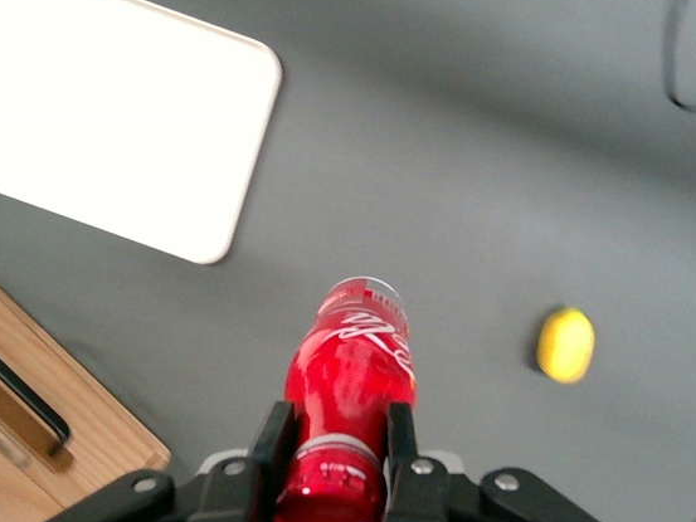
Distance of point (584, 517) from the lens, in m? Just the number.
0.088
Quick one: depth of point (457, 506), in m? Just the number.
0.100
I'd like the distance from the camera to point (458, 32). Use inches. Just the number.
21.5
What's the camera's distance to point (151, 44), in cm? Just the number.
56.4
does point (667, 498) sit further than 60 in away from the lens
no
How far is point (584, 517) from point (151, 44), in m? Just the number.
0.623
